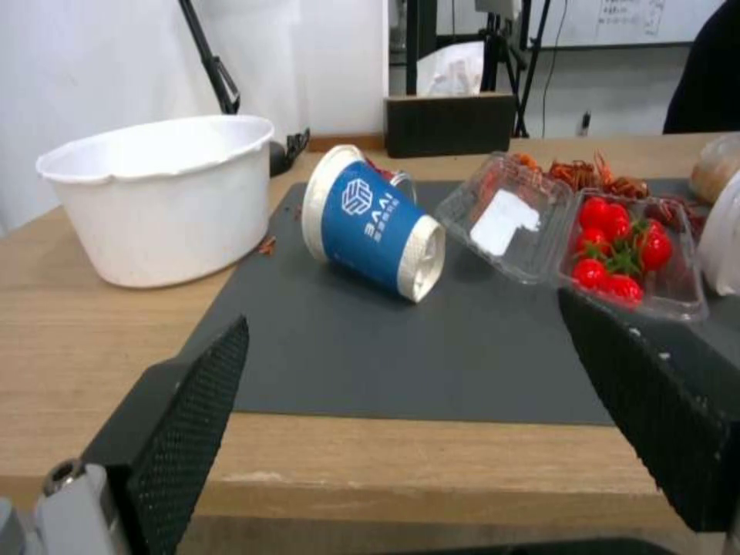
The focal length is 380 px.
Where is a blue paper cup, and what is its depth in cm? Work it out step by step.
Position in the image: (370, 223)
Opposite edges: (306, 190), (445, 252)
Apparent size = √((445 − 306)² + (252 − 190)²) = 152 px
True size ≈ 13.2 cm
Depth = focal length × true size / apparent size = 380 × 13.2 / 152 = 33.0 cm
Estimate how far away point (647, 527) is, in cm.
19.8
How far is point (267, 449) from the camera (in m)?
0.23
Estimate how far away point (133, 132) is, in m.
0.47
